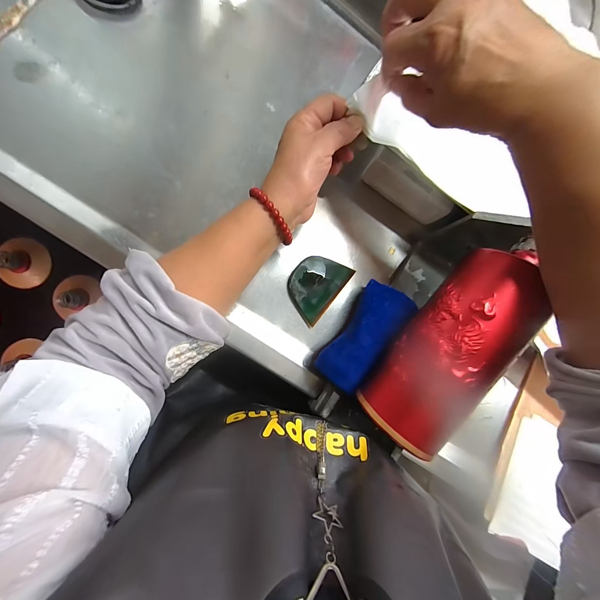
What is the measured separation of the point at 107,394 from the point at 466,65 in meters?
0.317

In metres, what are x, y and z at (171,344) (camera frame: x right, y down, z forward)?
(-0.106, 0.037, 0.223)

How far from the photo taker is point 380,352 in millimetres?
265

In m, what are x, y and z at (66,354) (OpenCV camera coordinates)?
(-0.171, 0.040, 0.198)

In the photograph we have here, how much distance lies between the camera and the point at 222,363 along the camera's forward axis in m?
0.446

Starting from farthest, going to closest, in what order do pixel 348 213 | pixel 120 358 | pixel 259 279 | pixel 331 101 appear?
pixel 348 213 → pixel 259 279 → pixel 331 101 → pixel 120 358

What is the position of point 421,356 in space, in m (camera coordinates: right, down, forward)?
(0.100, 0.047, 0.223)

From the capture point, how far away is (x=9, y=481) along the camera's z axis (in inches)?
5.41

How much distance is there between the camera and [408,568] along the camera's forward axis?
14.0 centimetres

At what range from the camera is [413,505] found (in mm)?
180

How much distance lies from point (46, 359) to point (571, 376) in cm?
35.6

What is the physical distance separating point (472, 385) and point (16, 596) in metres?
0.271

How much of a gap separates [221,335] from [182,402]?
21.1 centimetres

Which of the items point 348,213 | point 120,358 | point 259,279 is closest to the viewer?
point 120,358

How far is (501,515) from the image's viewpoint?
1.171 feet

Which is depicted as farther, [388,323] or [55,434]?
[388,323]

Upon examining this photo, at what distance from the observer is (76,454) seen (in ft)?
0.516

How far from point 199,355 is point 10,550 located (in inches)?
5.90

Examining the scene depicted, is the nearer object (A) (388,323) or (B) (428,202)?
(A) (388,323)

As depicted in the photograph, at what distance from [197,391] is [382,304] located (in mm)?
309

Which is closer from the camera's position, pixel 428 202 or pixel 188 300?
pixel 188 300

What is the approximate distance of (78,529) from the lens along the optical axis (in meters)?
0.140

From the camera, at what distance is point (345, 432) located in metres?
0.233
